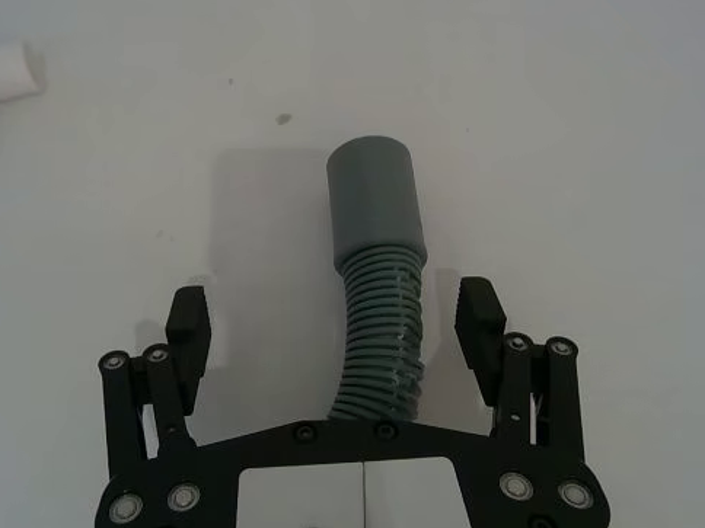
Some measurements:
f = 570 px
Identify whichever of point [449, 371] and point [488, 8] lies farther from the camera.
Point [488, 8]
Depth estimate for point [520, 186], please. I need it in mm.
About 203 millimetres
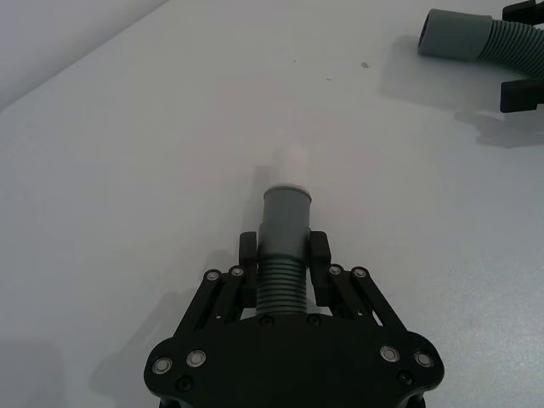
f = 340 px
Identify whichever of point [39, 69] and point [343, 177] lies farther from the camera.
Point [39, 69]
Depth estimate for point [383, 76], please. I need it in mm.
About 239 millimetres
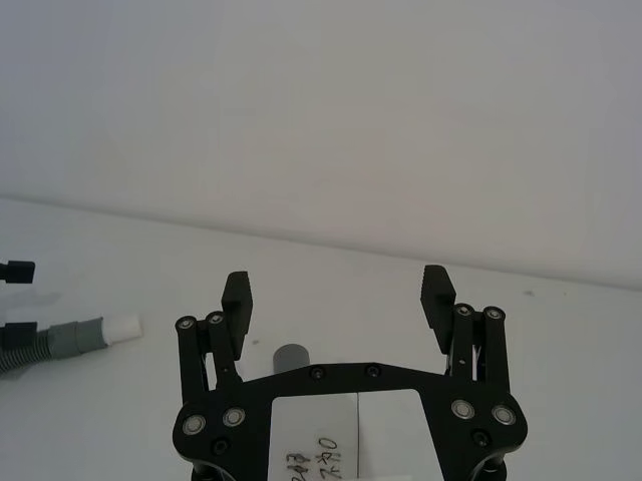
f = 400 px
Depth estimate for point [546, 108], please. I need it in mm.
About 356 millimetres
